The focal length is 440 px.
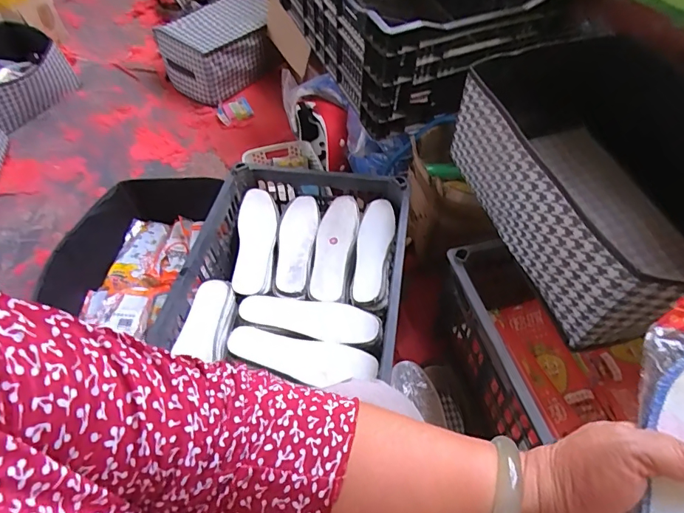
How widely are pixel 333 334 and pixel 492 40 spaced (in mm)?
602

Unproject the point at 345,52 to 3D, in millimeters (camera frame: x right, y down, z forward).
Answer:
(7, -412, 887)

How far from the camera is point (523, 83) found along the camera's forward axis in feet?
2.41

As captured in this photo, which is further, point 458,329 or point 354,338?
point 458,329

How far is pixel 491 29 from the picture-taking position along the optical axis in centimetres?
79.1

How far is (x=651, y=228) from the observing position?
734 mm

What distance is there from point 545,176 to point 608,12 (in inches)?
22.68

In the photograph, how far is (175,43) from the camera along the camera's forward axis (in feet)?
5.05

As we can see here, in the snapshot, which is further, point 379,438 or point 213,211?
point 213,211

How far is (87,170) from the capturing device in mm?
1371

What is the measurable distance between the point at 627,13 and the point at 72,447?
3.768 feet

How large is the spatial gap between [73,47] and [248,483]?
7.674 feet

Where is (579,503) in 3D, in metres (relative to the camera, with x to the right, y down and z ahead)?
(0.131, 0.136, 0.249)

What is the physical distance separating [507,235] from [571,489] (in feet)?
1.60

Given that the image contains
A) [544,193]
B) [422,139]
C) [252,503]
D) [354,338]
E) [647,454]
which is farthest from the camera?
[422,139]

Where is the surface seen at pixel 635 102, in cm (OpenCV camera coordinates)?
(48.3, -25.3, 73.5)

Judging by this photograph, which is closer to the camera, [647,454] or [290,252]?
[647,454]

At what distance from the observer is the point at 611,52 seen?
27.48 inches

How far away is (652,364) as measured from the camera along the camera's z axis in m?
0.28

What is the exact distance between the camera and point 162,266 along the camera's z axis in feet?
3.29

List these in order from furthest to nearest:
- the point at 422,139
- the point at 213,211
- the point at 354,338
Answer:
the point at 422,139 > the point at 213,211 > the point at 354,338

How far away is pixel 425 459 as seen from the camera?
0.894 ft

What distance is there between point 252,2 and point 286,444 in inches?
67.41
